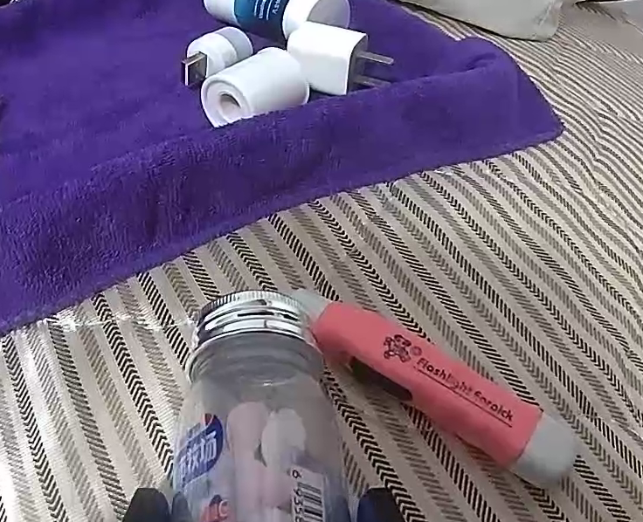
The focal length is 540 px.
**Question:** Point to a white charger plug, then give the depth in centimetres. Answer in JSON.
**Answer:** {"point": [328, 58], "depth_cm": 21.6}

**Question:** Point to the purple towel. Answer in JSON.
**Answer:** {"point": [114, 181]}

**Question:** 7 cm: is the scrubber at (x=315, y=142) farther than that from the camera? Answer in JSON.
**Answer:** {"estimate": null}

